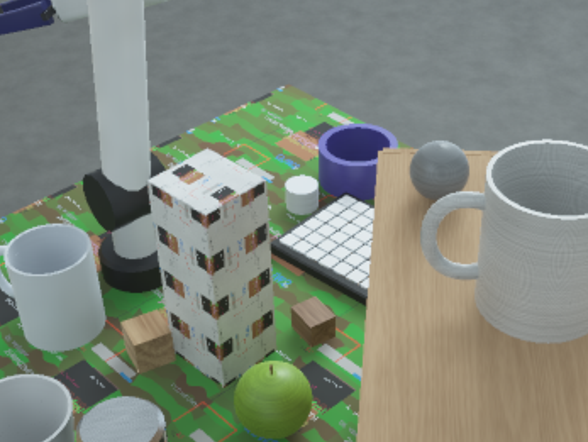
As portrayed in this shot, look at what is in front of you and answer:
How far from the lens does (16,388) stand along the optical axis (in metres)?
0.83

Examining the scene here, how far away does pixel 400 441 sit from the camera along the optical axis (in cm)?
55.0

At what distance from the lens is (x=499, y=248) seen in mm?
587

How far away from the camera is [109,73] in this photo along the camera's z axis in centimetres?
90.5

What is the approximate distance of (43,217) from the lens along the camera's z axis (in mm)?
1179

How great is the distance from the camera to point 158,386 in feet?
3.13

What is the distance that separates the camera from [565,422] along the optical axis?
556mm

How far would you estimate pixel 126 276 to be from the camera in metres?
1.05
